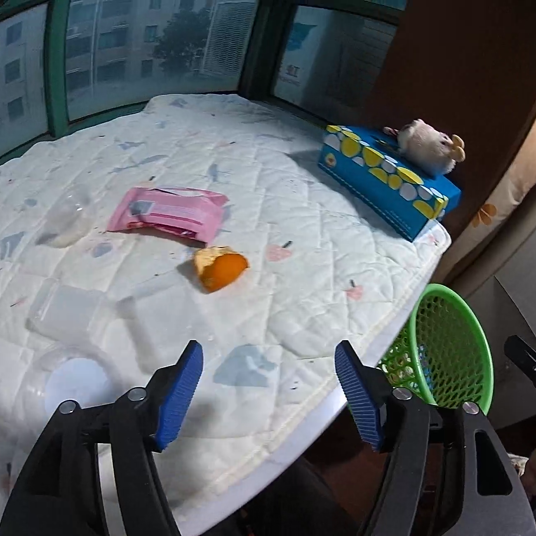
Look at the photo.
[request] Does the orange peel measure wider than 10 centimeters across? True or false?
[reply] false
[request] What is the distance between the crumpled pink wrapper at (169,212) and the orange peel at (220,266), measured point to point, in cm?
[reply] about 9.2 centimeters
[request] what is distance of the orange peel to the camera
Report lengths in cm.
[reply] about 21.8 centimeters
